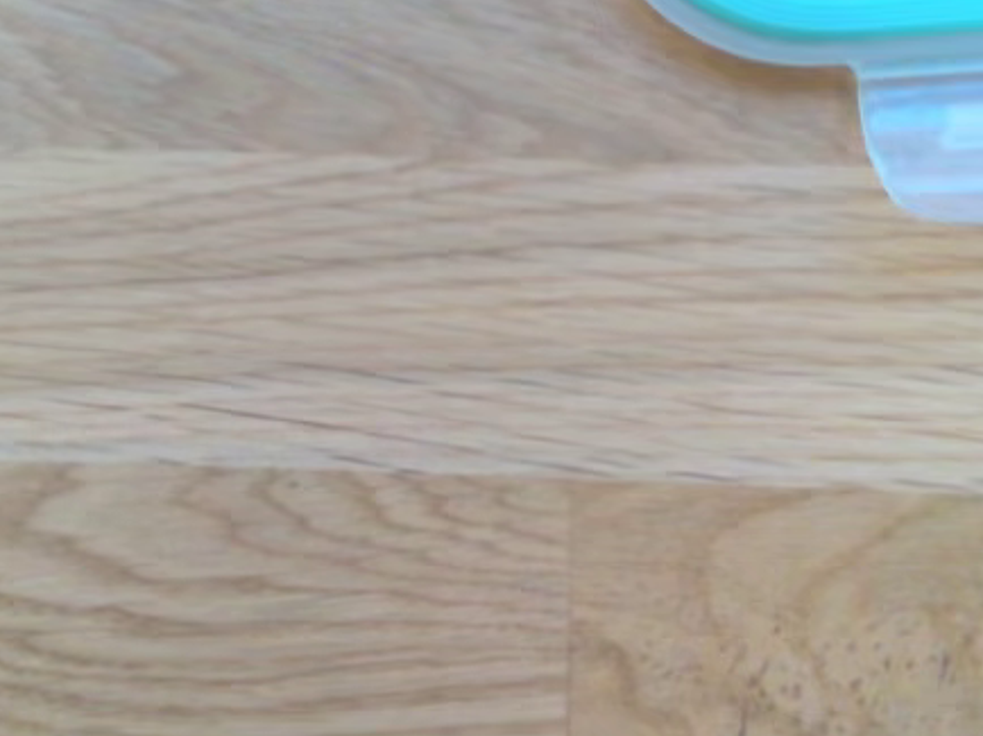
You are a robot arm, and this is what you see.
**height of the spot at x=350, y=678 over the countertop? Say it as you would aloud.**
zero centimetres

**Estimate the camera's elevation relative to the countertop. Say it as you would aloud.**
twenty-two centimetres

